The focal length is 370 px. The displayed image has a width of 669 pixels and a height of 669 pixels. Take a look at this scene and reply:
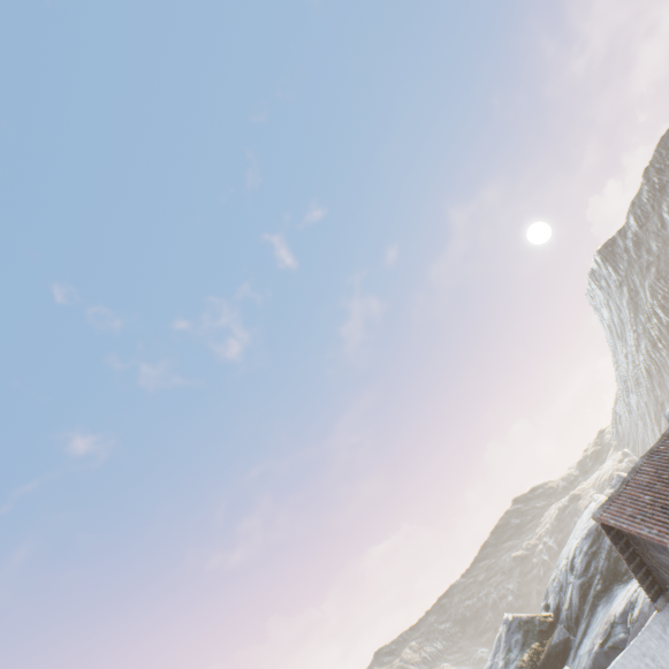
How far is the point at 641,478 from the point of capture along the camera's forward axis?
14.4 m

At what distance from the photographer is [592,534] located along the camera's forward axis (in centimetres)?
2803

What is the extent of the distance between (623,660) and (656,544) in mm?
4936

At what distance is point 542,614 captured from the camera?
29.0m

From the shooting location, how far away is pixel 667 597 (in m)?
14.3

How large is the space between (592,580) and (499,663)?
8618mm

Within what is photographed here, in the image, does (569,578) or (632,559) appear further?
(569,578)

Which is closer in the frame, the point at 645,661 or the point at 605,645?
the point at 645,661

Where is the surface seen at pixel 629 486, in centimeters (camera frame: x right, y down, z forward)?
(1136, 578, 1443)

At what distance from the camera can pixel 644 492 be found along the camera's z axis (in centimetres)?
1378

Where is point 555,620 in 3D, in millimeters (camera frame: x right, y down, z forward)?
(16673, 21330, 28613)

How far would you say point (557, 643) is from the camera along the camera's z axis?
2553 cm

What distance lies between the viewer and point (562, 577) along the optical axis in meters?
29.8

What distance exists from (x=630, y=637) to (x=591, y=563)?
435 inches

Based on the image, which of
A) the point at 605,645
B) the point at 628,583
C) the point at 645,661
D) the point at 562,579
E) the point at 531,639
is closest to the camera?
the point at 645,661

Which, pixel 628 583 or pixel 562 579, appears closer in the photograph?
pixel 628 583

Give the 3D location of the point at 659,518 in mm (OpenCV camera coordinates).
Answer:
(10876, 6095, 12580)

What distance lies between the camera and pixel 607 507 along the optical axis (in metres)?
14.2

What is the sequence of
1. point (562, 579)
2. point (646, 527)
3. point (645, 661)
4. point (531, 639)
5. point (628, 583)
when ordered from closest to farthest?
point (646, 527)
point (645, 661)
point (628, 583)
point (531, 639)
point (562, 579)

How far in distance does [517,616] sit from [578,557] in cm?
640

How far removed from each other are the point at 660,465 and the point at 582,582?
17.9 metres

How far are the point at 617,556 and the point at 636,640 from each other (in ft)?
46.3

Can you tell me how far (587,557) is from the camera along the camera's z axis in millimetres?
27205
